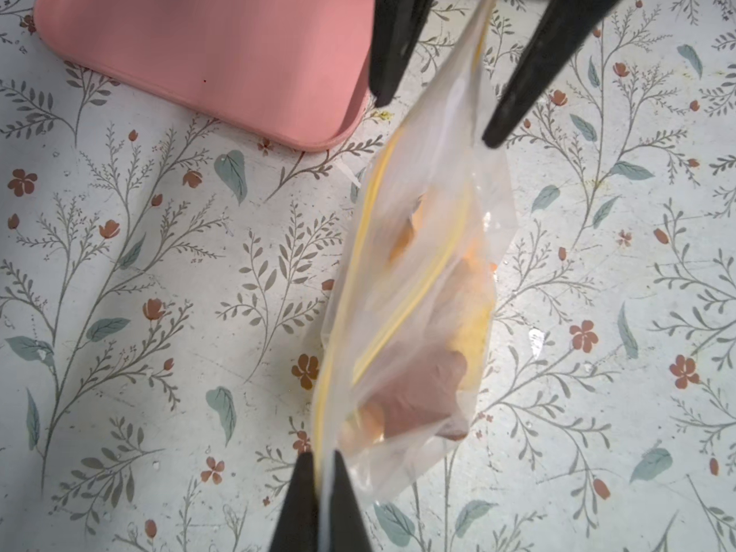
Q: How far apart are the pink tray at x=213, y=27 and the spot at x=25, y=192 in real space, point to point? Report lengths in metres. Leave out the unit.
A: 0.155
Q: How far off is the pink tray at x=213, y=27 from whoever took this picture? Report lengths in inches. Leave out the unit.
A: 9.5
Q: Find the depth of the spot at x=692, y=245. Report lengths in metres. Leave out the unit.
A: 0.281
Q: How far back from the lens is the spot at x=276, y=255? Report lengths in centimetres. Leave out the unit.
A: 22.6
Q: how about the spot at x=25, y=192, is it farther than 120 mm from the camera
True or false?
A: True
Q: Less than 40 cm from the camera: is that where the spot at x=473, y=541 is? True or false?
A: True
